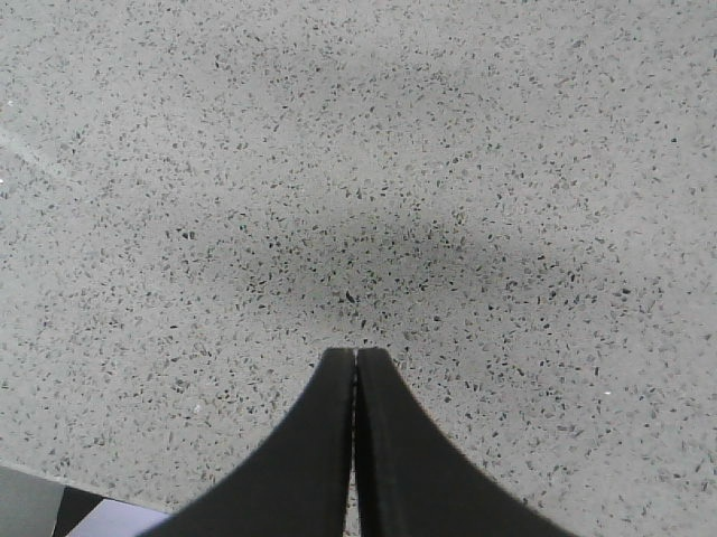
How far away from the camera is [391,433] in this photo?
79mm

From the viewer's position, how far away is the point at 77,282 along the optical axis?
265 mm

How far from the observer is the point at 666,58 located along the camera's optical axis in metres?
0.264

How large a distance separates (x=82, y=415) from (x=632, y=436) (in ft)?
0.771

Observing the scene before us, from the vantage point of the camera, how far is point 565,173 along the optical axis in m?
0.255

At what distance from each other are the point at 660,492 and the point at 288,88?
24.3 centimetres

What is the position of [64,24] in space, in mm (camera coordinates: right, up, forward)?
(-158, 126, 303)

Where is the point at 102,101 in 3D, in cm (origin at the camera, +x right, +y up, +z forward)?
(-13.1, 8.0, 28.8)

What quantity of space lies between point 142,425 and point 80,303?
66 millimetres

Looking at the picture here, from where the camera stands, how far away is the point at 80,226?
272 millimetres

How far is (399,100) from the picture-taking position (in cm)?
27.2

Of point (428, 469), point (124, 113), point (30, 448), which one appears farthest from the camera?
point (124, 113)

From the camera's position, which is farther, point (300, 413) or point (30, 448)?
point (30, 448)

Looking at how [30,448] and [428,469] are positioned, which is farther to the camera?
[30,448]

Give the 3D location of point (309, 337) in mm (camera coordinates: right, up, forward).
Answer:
(-20, -37, 248)

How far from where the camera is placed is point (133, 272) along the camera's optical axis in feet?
0.864

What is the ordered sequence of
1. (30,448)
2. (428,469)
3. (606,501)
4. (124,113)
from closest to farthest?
(428,469)
(606,501)
(30,448)
(124,113)

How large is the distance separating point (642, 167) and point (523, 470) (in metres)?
0.144

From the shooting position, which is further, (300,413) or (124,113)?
(124,113)

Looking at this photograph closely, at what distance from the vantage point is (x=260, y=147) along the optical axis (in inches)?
10.76

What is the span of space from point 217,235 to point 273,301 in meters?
0.043

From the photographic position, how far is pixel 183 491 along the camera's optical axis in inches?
9.33

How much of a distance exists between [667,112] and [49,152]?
301 millimetres
